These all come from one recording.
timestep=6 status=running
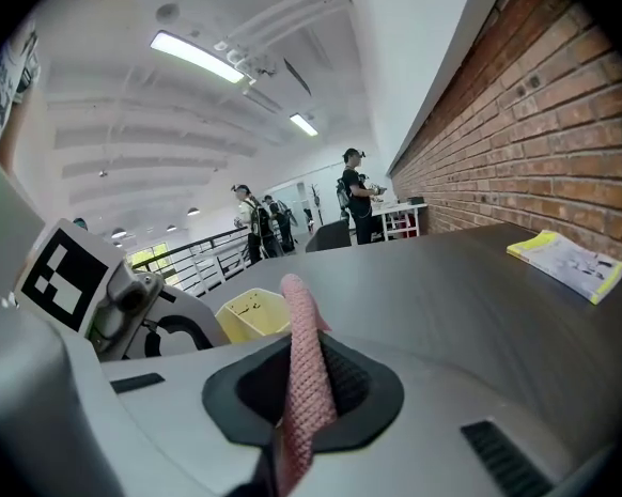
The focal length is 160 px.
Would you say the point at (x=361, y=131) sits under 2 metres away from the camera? No
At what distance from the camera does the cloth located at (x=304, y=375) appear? Roughly 0.07 metres
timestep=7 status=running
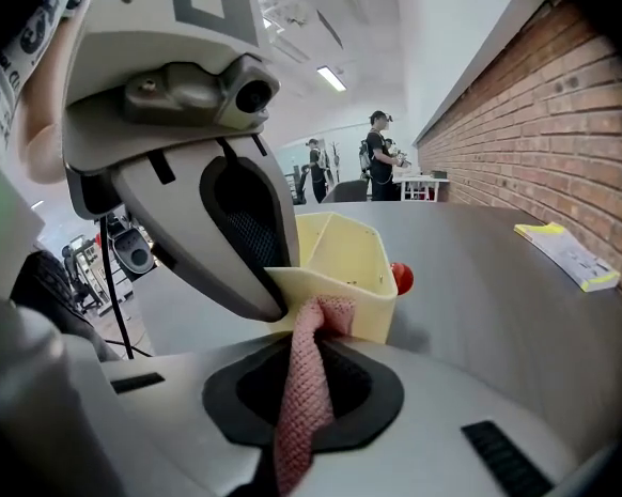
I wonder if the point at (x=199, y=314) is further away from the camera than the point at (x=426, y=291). Yes
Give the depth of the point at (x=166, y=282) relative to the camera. Roughly 0.32 metres
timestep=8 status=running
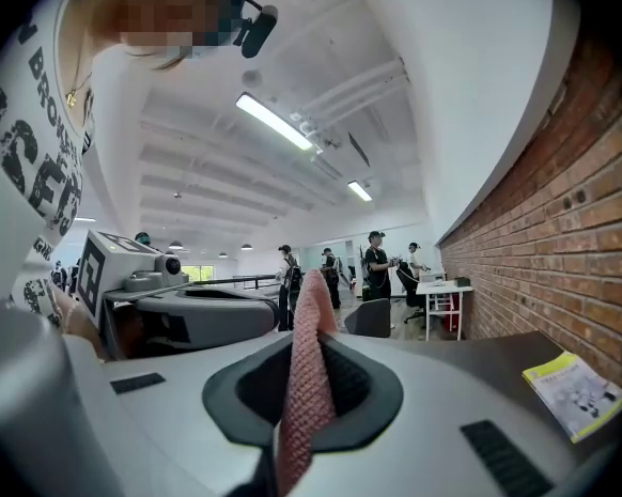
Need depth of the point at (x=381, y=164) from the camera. Roughly 3.17 metres
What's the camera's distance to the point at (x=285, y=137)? Roughly 1.95 metres
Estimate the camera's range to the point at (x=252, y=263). Roughly 5.12 metres
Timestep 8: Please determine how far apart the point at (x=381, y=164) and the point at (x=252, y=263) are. Roughly 4.65 metres
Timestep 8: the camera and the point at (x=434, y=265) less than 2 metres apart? No
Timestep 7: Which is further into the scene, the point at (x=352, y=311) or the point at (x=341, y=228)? The point at (x=341, y=228)
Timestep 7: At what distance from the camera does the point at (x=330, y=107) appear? Roughly 3.88 metres
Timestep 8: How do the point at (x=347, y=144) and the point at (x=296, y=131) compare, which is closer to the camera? The point at (x=296, y=131)
